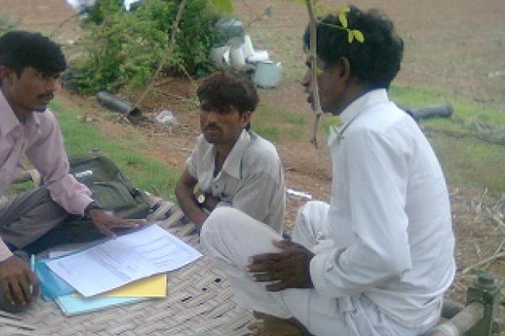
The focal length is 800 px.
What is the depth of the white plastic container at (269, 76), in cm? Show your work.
Edge pixels: (252, 75), (282, 75)
True size ≈ 27.7 cm
Apparent size = 282 - 252 = 30 px
Depth = focal length × true size / apparent size = 800 × 27.7 / 30 = 738.7 cm
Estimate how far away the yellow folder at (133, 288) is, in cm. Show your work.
Edge pixels: (104, 293), (167, 293)
True size ≈ 25.3 cm
Apparent size = 167 - 104 = 63 px
Depth = focal length × true size / apparent size = 800 × 25.3 / 63 = 321.3 cm
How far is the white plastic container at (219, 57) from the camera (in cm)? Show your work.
Edge pixels: (220, 45), (220, 66)
True size ≈ 19.7 cm
Apparent size = 66 - 45 = 21 px
Depth = focal length × true size / apparent size = 800 × 19.7 / 21 = 750.5 cm
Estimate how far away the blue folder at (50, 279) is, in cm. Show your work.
Edge pixels: (34, 259), (69, 294)
True size ≈ 19.4 cm
Apparent size = √((69 - 34)² + (294 - 259)²) = 49 px
Depth = focal length × true size / apparent size = 800 × 19.4 / 49 = 316.7 cm
